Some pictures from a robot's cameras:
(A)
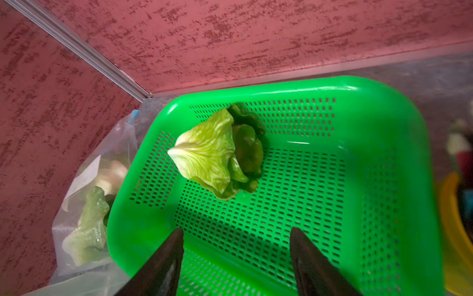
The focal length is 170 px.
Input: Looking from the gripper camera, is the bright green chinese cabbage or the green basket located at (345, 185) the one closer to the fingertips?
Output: bright green chinese cabbage
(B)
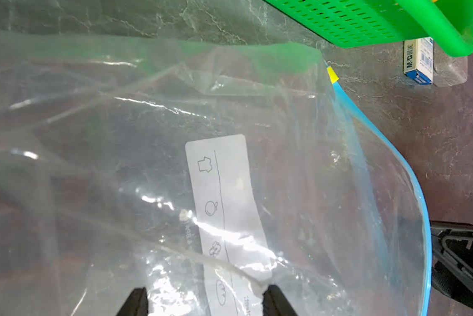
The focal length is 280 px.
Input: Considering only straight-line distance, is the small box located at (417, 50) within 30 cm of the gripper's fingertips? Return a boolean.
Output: False
